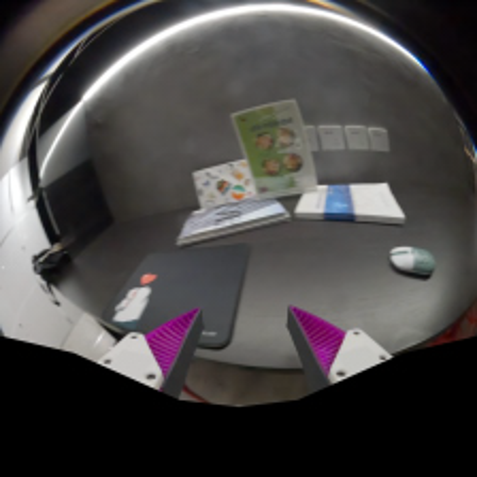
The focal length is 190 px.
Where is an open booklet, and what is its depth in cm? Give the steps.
Pixel: (231, 218)
Edges: (181, 230), (282, 206)
Size in pixels = sqrt((282 - 181)^2 + (230 - 206)^2) = 104 px
True size: about 30.8 cm
Distance = focal length * true size / size in pixels = 190 * 30.8 / 104 = 56.3 cm
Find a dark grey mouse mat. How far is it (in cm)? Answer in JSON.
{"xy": [196, 284], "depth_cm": 33.1}
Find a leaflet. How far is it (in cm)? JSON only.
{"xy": [271, 145], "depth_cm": 52.4}
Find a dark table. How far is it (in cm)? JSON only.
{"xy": [320, 267], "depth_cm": 29.6}
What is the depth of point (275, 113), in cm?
46.4
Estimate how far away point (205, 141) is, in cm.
63.0
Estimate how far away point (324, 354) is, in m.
0.078
